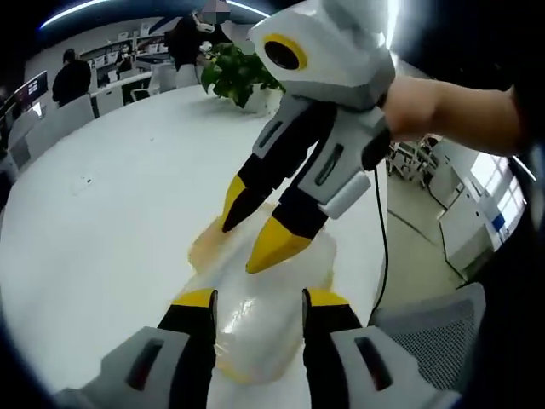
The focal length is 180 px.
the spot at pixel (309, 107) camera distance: 11.6 centimetres
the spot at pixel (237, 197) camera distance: 14.5 centimetres
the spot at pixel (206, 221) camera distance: 26.5 centimetres
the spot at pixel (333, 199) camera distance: 9.1 centimetres
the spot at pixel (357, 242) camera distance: 29.0 centimetres
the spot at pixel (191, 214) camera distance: 26.8 centimetres
